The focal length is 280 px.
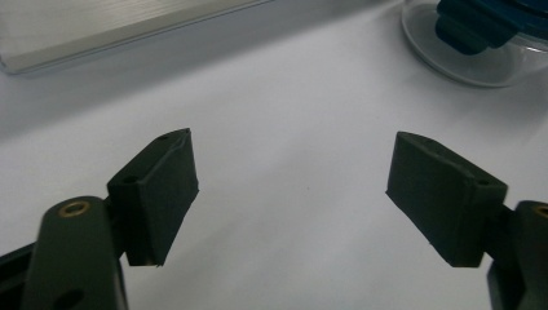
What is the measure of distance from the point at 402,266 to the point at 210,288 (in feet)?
0.351

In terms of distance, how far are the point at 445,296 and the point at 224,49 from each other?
0.717 ft

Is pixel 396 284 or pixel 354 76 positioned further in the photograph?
pixel 354 76

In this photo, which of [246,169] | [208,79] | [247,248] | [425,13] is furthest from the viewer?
[425,13]

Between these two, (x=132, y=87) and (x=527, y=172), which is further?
(x=527, y=172)

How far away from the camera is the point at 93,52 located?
0.632 ft

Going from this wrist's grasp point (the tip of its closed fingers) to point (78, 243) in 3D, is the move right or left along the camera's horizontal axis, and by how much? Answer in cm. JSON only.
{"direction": "left", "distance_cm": 4.6}

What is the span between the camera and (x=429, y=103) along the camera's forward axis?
8.98 inches

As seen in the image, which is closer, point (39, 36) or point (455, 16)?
point (39, 36)

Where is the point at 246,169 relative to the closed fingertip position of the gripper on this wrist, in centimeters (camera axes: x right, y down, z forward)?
(-2.2, 1.4, 6.4)

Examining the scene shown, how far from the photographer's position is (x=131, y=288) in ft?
0.433

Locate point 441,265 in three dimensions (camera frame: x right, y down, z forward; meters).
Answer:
(0.098, 0.065, 0.163)

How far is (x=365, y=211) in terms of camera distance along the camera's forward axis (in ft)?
0.565

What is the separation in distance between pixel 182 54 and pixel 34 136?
4.18 inches

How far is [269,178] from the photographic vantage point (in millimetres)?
172

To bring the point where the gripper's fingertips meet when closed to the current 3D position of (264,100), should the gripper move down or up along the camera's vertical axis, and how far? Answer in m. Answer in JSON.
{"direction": "up", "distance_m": 0.035}

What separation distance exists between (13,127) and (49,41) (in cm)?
5.8

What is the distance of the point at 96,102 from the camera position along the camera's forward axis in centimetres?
17.6

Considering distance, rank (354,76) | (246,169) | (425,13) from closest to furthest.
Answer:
(246,169) < (354,76) < (425,13)

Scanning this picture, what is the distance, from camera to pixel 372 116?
8.30 inches

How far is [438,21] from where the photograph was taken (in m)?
0.257

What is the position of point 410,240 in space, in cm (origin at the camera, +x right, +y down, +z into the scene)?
(8.2, 5.1, 16.8)

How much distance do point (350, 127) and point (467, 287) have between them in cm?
11.9

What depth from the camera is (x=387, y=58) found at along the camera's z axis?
0.246 meters

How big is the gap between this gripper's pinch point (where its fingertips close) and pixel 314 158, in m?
0.080

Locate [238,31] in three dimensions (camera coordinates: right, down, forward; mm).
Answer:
(-29, -102, 230)

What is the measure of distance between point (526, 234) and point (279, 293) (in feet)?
0.357
